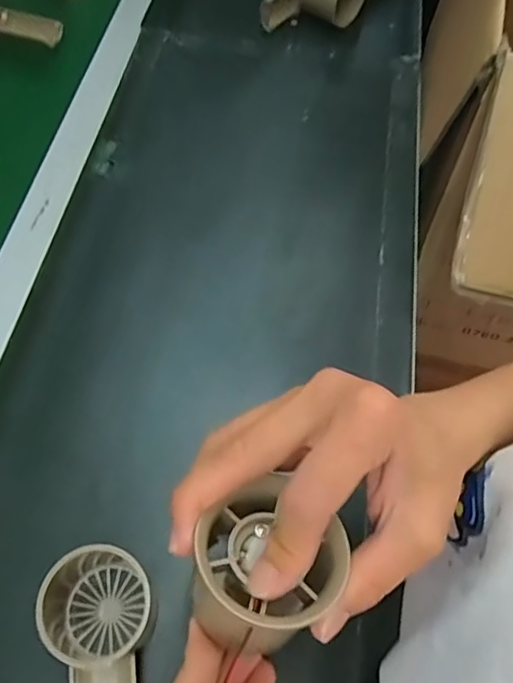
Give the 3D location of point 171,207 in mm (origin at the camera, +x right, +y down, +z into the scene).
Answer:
(-77, -120, 495)

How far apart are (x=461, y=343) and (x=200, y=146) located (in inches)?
16.12

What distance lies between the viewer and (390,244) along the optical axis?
466 millimetres

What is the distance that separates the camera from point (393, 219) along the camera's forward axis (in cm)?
48.4

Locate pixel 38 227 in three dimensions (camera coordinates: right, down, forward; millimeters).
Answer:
(-183, -96, 456)

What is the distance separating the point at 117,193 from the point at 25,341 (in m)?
0.162

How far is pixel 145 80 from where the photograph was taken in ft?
1.868

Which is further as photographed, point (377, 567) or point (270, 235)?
point (270, 235)

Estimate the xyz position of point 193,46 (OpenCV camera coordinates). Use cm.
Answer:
(-6.9, -31.9, 60.4)

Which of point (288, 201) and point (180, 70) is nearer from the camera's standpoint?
point (288, 201)

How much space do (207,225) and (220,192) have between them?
0.040 metres

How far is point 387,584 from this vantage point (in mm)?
199

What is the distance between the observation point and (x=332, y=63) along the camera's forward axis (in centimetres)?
60.1

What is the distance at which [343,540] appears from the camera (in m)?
0.206

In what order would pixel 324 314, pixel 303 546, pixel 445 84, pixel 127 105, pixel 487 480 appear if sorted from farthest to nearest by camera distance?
pixel 445 84 → pixel 127 105 → pixel 324 314 → pixel 487 480 → pixel 303 546

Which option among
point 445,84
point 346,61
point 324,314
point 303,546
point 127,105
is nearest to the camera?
point 303,546

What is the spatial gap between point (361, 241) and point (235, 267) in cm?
11.1

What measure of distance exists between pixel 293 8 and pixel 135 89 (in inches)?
8.17

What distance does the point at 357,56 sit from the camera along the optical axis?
0.610 meters

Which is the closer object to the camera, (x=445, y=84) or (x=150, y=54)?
(x=150, y=54)

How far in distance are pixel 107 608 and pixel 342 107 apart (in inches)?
19.57

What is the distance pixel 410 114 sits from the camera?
0.564m

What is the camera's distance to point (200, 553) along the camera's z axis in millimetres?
193
